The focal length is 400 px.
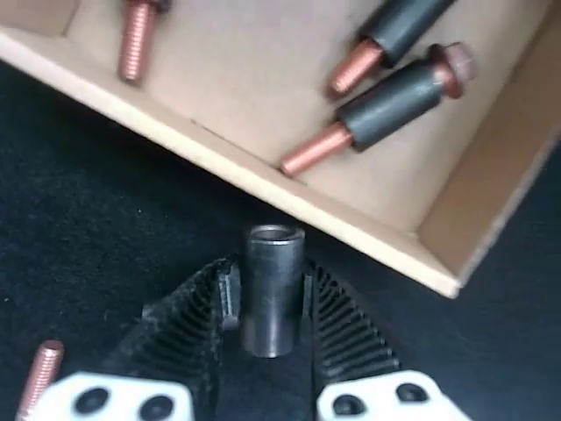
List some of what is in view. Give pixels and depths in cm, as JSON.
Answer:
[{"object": "brown cardboard box", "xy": [227, 78], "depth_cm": 14.8}, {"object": "dark cylindrical metal sleeve", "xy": [272, 306], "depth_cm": 12.0}]

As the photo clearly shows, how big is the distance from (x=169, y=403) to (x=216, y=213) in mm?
92

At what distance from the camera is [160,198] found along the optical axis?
0.510 ft

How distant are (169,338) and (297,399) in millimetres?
113

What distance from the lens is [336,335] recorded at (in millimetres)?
95

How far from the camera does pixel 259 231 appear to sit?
0.404ft

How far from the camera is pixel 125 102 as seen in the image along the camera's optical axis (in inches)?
4.35

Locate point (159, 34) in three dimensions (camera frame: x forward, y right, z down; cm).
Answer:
(14.3, -4.2, -6.1)

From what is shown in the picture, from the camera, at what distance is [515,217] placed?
6.77 inches

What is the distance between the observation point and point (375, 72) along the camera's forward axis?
0.154m

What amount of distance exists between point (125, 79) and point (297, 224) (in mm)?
83

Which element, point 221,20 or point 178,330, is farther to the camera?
point 221,20

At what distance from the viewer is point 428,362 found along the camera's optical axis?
0.183 meters

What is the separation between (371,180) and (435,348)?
0.084 meters

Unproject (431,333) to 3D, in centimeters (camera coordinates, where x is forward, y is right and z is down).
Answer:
(18.0, 6.9, 5.8)

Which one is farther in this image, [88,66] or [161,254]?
[161,254]

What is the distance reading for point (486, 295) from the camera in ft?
0.585

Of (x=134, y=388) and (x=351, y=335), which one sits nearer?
(x=134, y=388)
